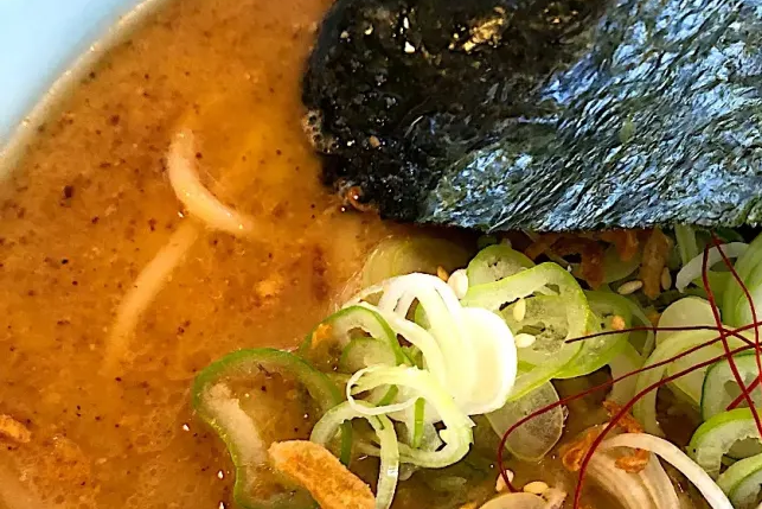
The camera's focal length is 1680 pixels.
Width-wise, the white noodle at 146,292 comes in at 0.3 centimetres.
